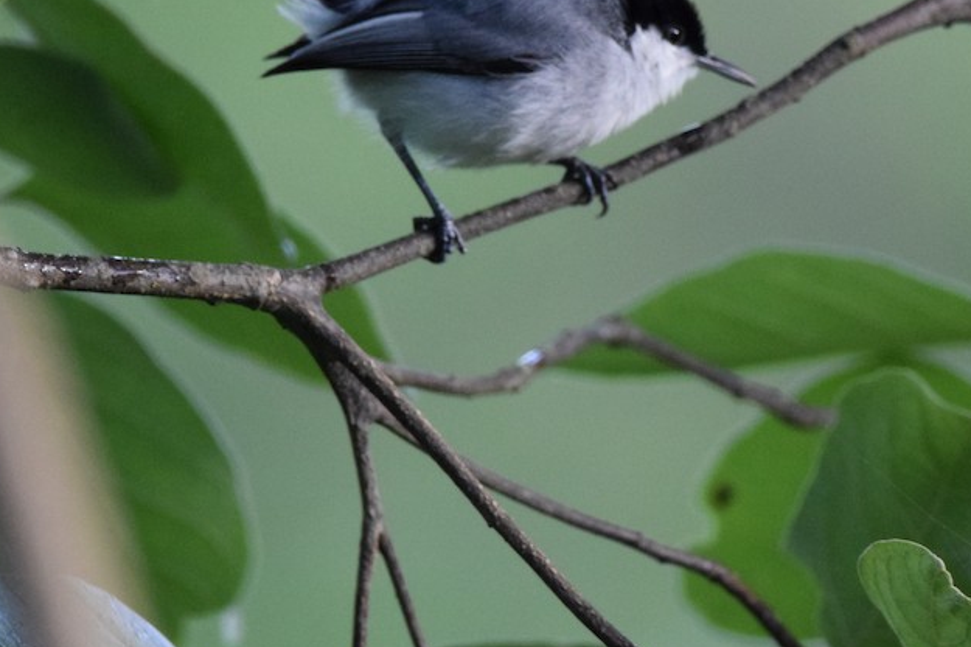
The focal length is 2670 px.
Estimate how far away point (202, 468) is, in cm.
36.9
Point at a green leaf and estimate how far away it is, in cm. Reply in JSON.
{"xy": [810, 311], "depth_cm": 37.3}
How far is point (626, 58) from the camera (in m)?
0.464
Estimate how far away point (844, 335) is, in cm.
37.5
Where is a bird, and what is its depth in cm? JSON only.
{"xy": [479, 52], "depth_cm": 44.6}
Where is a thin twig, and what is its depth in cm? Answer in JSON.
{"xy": [622, 342], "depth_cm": 36.1}
